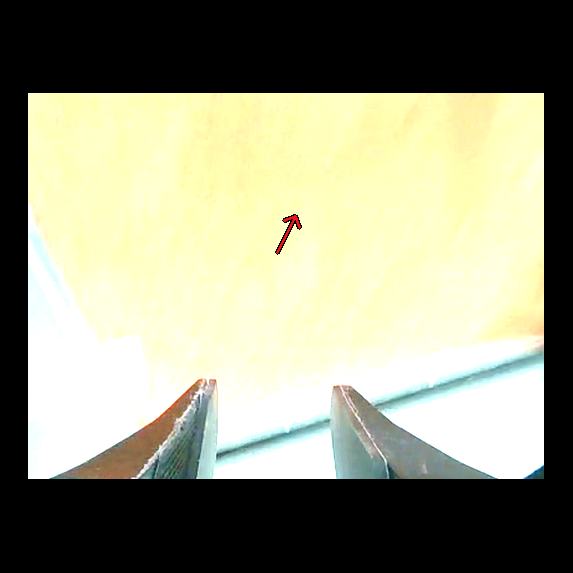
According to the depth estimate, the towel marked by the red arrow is 26.0 centimeters from the camera.
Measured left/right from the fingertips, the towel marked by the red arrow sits 1.0 centimeters to the right.
